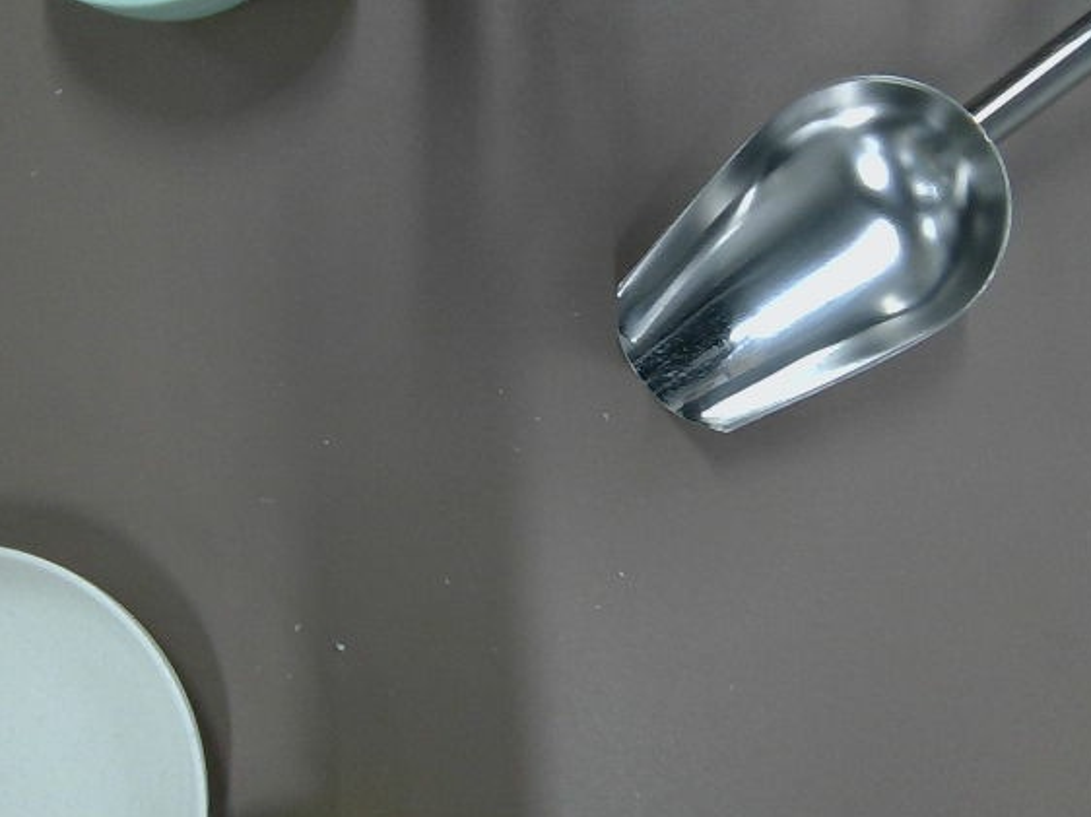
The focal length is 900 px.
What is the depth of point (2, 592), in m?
0.364
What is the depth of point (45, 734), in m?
0.367
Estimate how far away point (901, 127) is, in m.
0.325
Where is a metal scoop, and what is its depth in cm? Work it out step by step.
Position in the image: (851, 229)
Opposite edges: (854, 79), (970, 301)
Apparent span = sqrt((970 - 854)**2 + (301 - 79)**2) = 250 px
Real span ~ 8.9 cm
Distance from the camera = focal length * real span / apparent span = 900 * 8.9 / 250 = 32.0 cm
